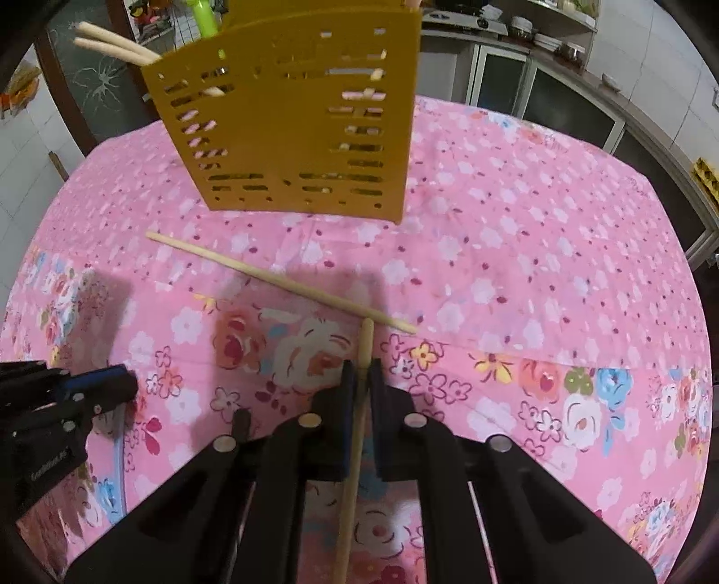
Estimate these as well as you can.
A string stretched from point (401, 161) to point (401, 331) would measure 3.5in.
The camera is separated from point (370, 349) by 5.3in.
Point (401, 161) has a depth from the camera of 5.3in.
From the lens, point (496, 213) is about 6.9in away.
